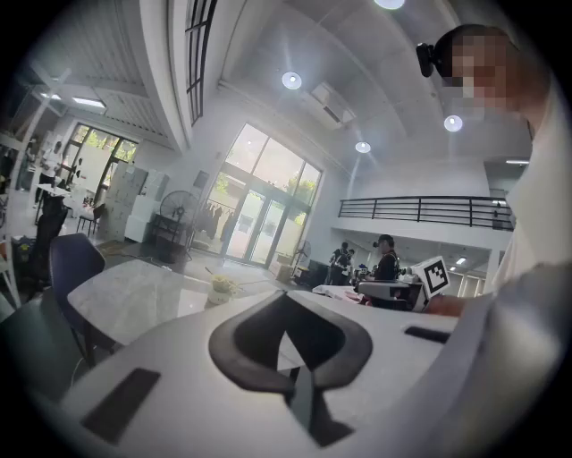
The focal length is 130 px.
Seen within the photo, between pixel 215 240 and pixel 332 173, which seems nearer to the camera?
pixel 215 240

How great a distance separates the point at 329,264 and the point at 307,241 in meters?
1.49

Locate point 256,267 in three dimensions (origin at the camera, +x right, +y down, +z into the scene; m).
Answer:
(-0.864, 1.459, 4.258)

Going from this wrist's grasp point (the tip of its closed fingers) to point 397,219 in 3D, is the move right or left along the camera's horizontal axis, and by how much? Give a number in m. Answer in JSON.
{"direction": "right", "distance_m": 3.431}

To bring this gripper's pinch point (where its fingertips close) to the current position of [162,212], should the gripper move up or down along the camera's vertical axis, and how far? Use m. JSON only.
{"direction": "up", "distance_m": 0.271}

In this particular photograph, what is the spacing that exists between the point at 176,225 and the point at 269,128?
13.132ft

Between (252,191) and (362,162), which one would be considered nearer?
(252,191)

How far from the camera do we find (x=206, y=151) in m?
3.09

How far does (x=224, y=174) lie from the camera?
3610 mm

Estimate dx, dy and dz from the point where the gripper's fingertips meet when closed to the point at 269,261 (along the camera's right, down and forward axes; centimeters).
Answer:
(-47.7, 124.9, 438.0)

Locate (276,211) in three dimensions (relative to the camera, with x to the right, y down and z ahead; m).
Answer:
(-0.224, -0.423, 4.577)

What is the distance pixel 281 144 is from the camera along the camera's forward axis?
176.07 inches

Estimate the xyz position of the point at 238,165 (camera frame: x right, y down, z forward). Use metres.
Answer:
(-1.368, -1.793, 3.787)

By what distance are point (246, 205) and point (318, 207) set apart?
271.0 centimetres

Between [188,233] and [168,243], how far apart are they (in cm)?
55.8

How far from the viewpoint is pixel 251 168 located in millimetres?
4016

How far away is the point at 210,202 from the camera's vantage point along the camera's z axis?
129.81 inches

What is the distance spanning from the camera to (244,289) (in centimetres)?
246.3

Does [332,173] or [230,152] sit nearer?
[230,152]

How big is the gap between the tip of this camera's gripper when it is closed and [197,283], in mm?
986

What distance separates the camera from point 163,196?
2634mm

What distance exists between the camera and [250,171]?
401.1cm

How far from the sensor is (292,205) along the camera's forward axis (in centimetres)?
483.1

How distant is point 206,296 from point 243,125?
4.53 meters

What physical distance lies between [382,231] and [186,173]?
19.043ft
